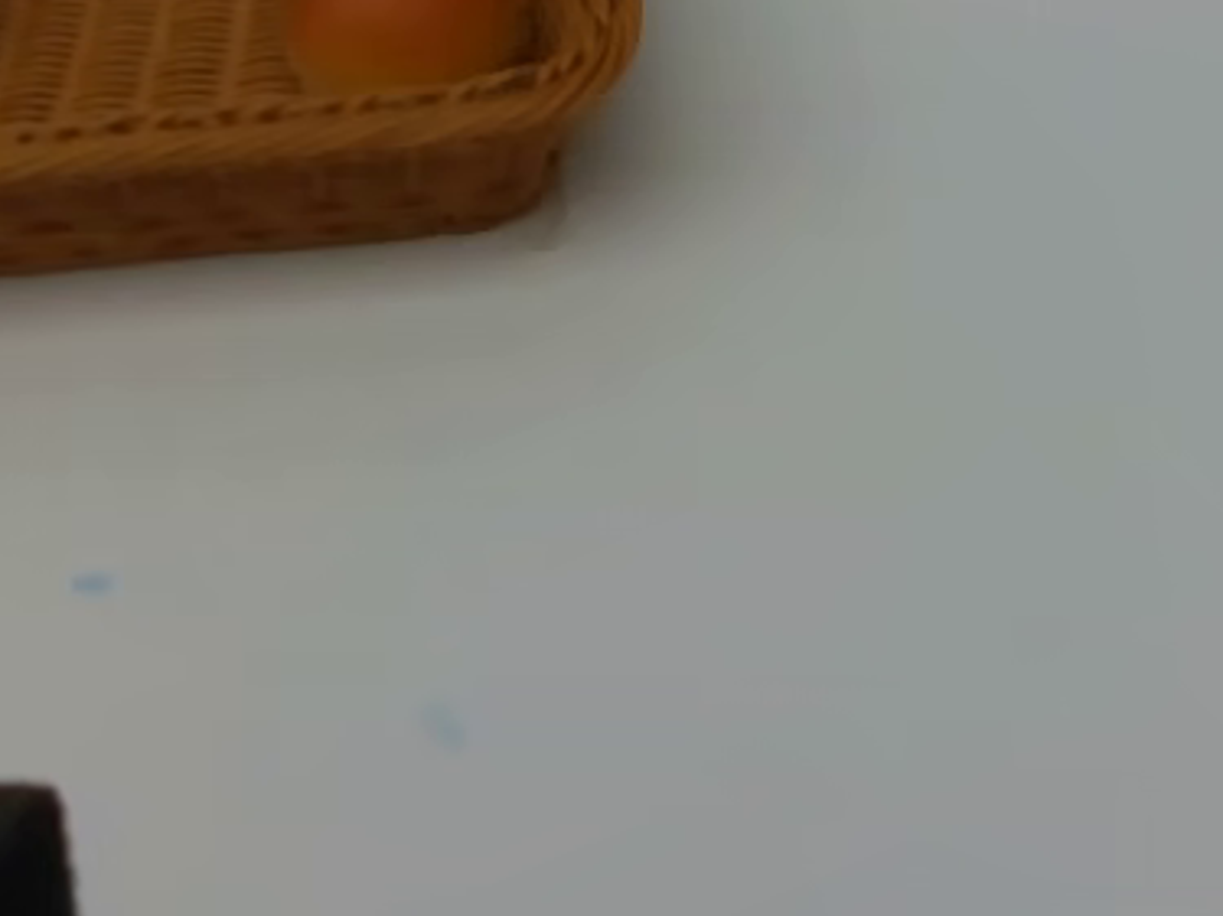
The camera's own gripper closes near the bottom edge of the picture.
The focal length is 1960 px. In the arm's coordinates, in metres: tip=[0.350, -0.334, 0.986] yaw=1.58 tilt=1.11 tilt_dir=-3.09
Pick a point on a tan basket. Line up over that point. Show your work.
Tan basket: pixel (148, 193)
Going straight down, the gripper lands: below the image
Offset right in the image ≈ -0.167 m
Offset up in the image ≈ 0.317 m
Image right, in the arm's axes = (cos(yaw), sin(yaw)) = (cos(1.58), sin(1.58)) = (-0.009, 1.000)
Image up, in the arm's axes = (-sin(yaw), cos(yaw)) = (-1.000, -0.009)
Move = offset right × image right + offset up × image up = -0.167 × (-0.009, 1.000) + 0.317 × (-1.000, -0.009) = (-0.315, -0.170) m
Target = tip + move = (0.350, -0.334) + (-0.315, -0.170) = (0.035, -0.504) m
Distance to move = √((-0.315)² + (-0.170)²) = 0.358 m
Lined up to begin with (within 0.02 m)? 0.358 ≥ 0.02, so no
